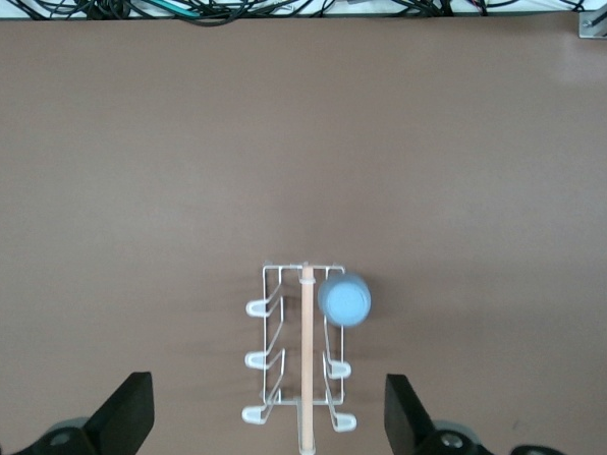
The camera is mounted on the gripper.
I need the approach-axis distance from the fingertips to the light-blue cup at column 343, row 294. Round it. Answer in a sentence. The approach-axis offset between the TCP and the light-blue cup at column 343, row 294 is 33 cm.
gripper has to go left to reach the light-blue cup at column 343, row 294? Nope.
